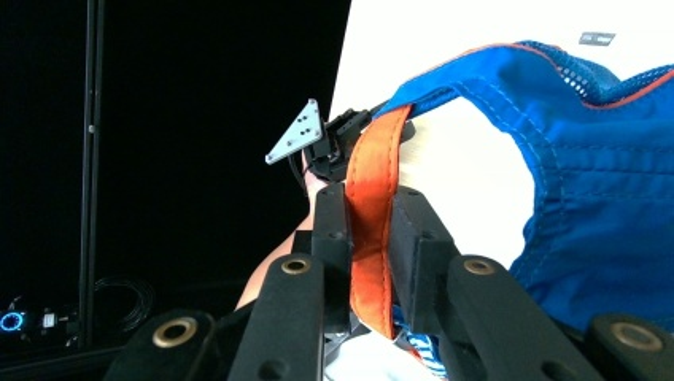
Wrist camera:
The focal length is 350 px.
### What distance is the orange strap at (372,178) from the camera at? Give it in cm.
In camera coordinates, the orange strap at (372,178) has a depth of 10.6 cm.

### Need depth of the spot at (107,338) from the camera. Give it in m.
The depth of the spot at (107,338) is 1.207 m.

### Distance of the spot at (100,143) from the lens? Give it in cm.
The estimated depth of the spot at (100,143) from the camera is 103.9 cm.

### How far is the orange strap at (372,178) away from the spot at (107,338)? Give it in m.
The Euclidean distance from the orange strap at (372,178) to the spot at (107,338) measures 1.470 m.

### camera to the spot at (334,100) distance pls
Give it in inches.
The spot at (334,100) appears at a camera distance of 25.5 in.

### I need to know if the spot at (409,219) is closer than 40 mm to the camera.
no

